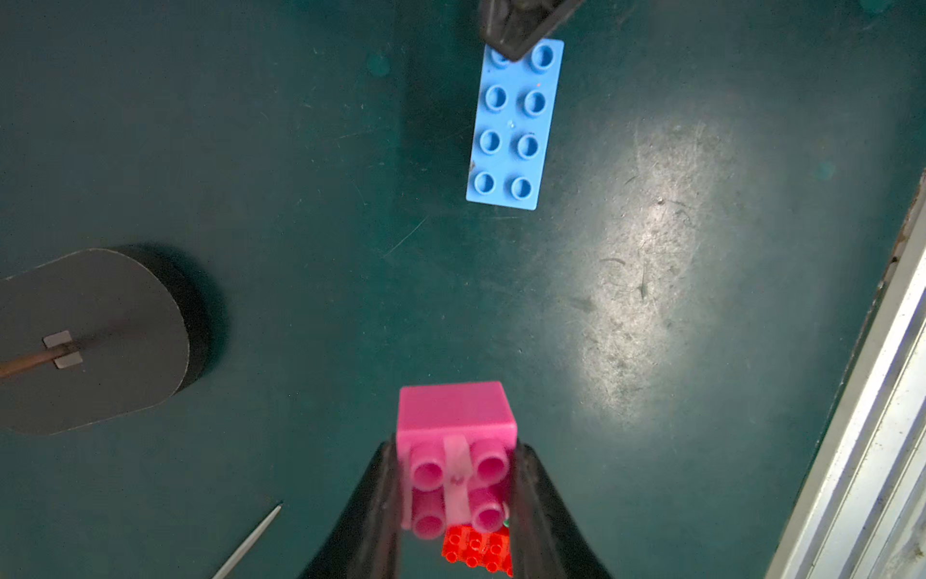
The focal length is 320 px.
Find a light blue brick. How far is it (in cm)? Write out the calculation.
Position in the image: (512, 119)
Edge pixels: (476, 115), (550, 125)
Apparent size = √((550 - 476)² + (125 - 115)²) = 75 px
Real size ≈ 3.4 cm
Distance = focal length × real size / apparent size = 320 × 3.4 / 75 = 14.5 cm
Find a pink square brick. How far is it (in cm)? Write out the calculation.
Position in the image: (458, 427)
Edge pixels: (400, 463), (511, 456)
Apparent size = √((511 - 400)² + (463 - 456)²) = 111 px
Real size ≈ 2.7 cm
Distance = focal length × real size / apparent size = 320 × 2.7 / 111 = 7.8 cm
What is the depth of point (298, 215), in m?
0.228
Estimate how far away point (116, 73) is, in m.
0.216
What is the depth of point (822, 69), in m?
0.186
